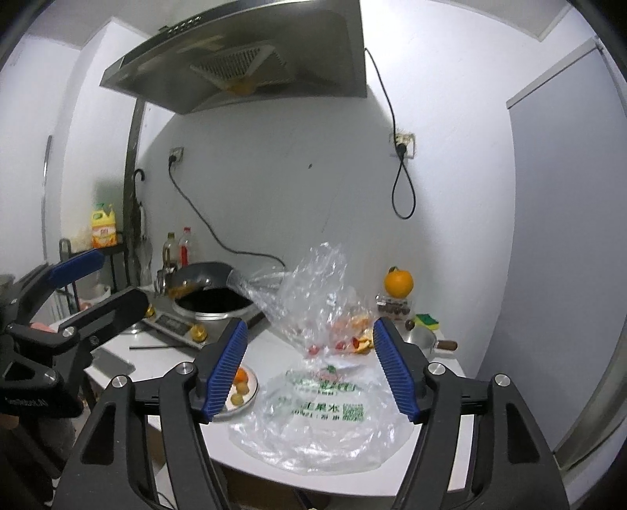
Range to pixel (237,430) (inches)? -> 12.9 inches
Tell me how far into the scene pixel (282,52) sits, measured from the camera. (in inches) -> 21.6 inches
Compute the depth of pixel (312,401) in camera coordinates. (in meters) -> 0.431 meters
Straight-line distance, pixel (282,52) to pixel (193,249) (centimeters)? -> 84.9 centimeters
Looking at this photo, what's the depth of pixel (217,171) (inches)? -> 37.0 inches
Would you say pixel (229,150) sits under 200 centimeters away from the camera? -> yes
